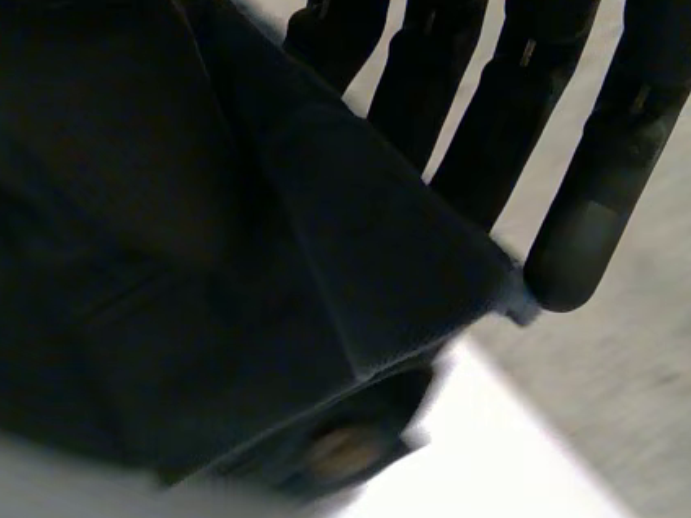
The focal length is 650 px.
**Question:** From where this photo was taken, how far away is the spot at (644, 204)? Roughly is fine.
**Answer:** 54 centimeters

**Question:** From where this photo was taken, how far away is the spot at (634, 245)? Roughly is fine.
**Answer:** 54 centimeters

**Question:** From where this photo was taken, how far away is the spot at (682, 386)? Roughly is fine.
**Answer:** 54 centimeters

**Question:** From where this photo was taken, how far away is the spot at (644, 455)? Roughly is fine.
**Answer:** 55 centimeters

